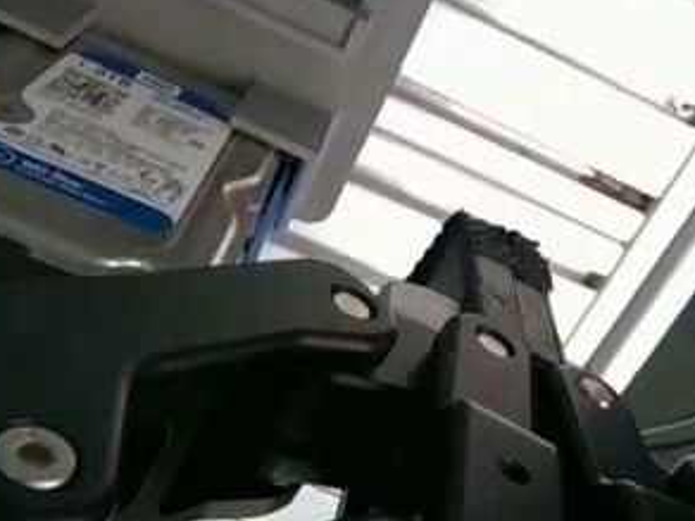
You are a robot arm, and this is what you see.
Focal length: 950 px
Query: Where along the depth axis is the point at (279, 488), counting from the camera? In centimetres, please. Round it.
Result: 11 centimetres
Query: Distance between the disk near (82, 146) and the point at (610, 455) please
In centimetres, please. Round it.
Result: 21 centimetres
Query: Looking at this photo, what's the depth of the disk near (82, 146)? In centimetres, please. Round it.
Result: 29 centimetres
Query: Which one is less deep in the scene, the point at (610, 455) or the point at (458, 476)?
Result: the point at (458, 476)
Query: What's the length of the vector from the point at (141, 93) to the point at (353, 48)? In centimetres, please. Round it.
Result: 8 centimetres
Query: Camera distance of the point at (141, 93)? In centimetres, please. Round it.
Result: 33 centimetres
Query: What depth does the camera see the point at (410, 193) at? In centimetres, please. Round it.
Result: 39 centimetres
